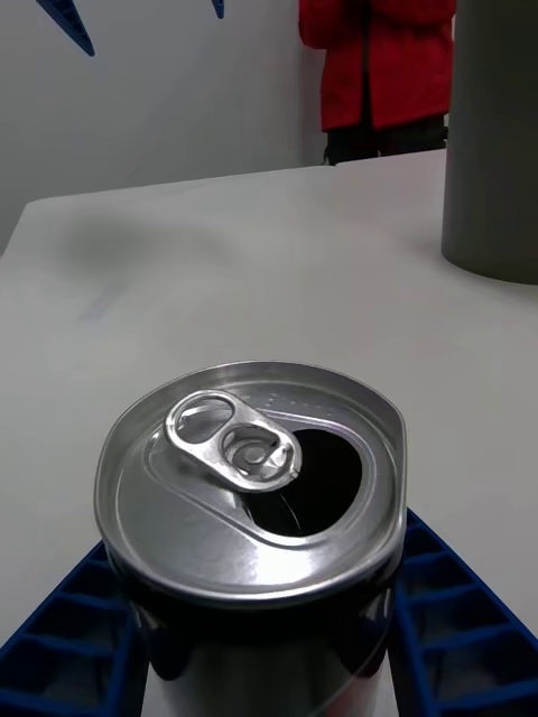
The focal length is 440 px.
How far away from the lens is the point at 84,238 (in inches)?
21.40

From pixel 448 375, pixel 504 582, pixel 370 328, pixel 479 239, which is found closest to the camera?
pixel 504 582

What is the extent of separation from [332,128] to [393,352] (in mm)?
934

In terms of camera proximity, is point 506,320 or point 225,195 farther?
point 225,195

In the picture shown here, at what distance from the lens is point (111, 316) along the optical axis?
349 millimetres

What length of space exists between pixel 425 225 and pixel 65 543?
1.665 feet

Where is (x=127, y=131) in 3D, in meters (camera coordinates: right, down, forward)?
(-0.298, -0.501, 0.949)

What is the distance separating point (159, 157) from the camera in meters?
0.994

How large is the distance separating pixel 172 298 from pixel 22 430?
6.85 inches

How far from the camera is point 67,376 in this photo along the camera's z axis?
0.909 feet

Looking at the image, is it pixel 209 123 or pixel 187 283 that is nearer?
pixel 187 283

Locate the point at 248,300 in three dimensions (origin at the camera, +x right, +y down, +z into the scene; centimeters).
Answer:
(-1.3, -5.0, 36.2)

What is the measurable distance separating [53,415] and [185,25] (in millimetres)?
968

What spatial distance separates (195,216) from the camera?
23.87 inches

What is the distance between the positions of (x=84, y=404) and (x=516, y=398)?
24.2cm

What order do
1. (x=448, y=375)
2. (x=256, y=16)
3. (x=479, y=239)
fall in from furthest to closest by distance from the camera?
(x=256, y=16) → (x=479, y=239) → (x=448, y=375)

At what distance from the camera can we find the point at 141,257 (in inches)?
18.52

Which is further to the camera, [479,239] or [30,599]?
[479,239]

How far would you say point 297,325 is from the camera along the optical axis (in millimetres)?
322

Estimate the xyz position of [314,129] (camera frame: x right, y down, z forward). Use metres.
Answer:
(0.123, -0.570, 1.072)

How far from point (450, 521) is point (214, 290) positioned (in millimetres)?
272

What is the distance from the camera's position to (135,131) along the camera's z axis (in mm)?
954

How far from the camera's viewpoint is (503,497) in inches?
7.17
